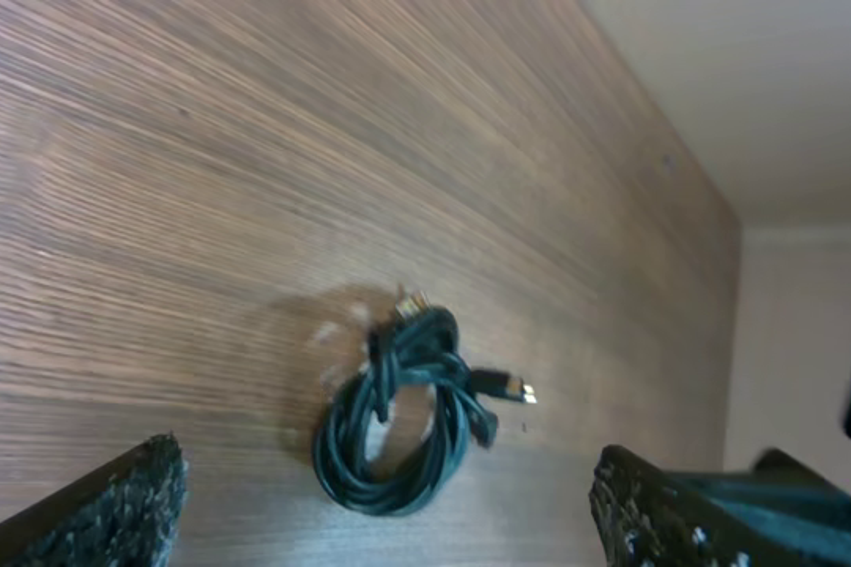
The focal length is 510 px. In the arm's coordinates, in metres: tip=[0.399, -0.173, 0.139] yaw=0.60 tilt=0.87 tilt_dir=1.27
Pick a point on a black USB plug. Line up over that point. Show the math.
Black USB plug: pixel (492, 383)
Where the gripper would land: (140, 377)
Gap right in the picture ~ 0.204 m
Gap up in the picture ~ -0.020 m
Picture right, in the arm's axes = (cos(yaw), sin(yaw)) = (cos(0.60), sin(0.60)) = (0.825, 0.565)
Picture up, in the arm's axes = (-sin(yaw), cos(yaw)) = (-0.565, 0.825)
Move = gap right * picture right + gap up * picture up = 0.204 * (0.825, 0.565) + (-0.020) * (-0.565, 0.825) = (0.180, 0.099) m
Target = tip + move = (0.399, -0.173) + (0.180, 0.099) = (0.579, -0.074) m
Length of the move = sqrt(0.180**2 + 0.099**2) = 0.205 m
Lined up before the move (within 0.02 m)? 0.205 >= 0.02, so no
